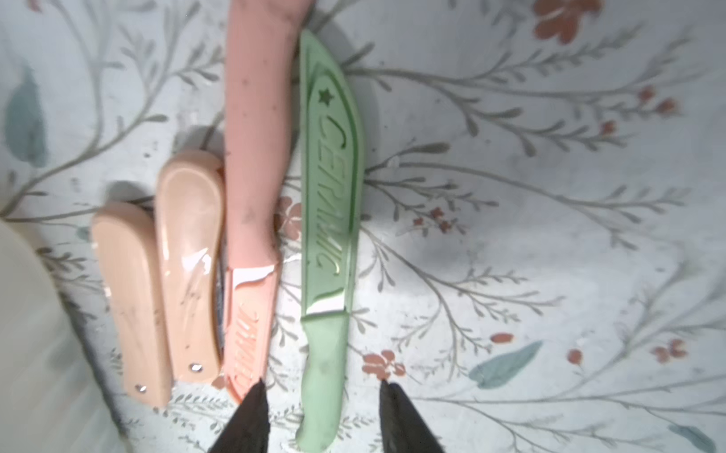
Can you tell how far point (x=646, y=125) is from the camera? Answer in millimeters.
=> 94 millimeters
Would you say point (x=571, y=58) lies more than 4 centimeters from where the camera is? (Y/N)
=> Y
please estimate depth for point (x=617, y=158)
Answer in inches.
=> 3.8 inches
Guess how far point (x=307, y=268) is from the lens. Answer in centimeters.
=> 10.4 centimeters
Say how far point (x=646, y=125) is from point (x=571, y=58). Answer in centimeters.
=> 3.0 centimeters
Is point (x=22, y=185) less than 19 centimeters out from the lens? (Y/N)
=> Y
